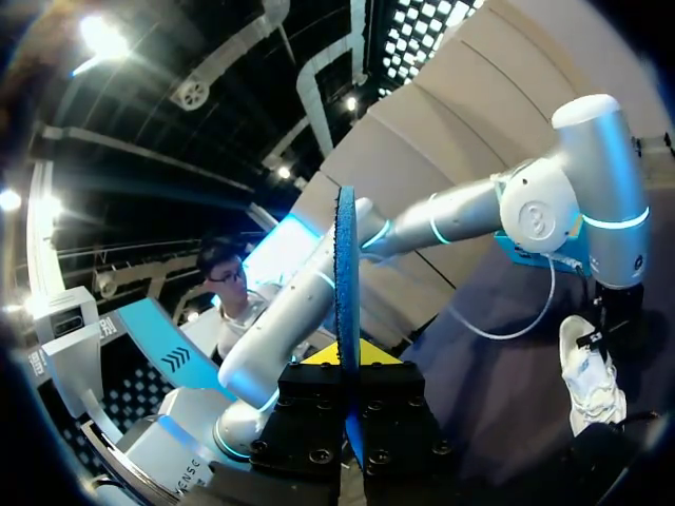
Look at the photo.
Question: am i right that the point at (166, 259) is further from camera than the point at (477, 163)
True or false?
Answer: True.

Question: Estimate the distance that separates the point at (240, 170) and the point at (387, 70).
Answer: 5.12 metres.

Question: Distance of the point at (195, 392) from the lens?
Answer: 0.37 metres.

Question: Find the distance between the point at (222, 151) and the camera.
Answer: 4.48 metres.

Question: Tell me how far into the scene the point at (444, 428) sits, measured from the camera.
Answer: 0.44 metres.

